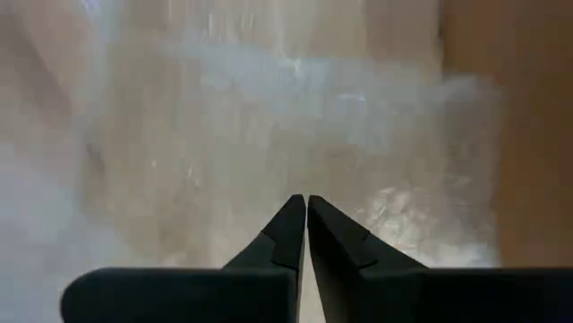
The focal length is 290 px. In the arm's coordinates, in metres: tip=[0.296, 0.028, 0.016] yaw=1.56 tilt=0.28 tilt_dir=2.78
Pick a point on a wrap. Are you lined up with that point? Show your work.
Wrap: pixel (295, 152)
Where the gripper would land: (304, 197)
Gap right in the image ≈ -0.004 m
Gap up in the image ≈ 0.021 m
Image right, in the arm's axes = (cos(yaw), sin(yaw)) = (cos(1.56), sin(1.56)) = (0.011, 1.000)
Image up, in the arm's axes = (-sin(yaw), cos(yaw)) = (-1.000, 0.011)
Move = gap right × image right + gap up × image up = -0.004 × (0.011, 1.000) + 0.021 × (-1.000, 0.011) = (-0.021, -0.004) m
Target = tip + move = (0.296, 0.028) + (-0.021, -0.004) = (0.275, 0.024) m
Distance to move = √((-0.021)² + (-0.004)²) = 0.021 m
Lined up (within 0.02 m)? 0.021 ≥ 0.02, so no
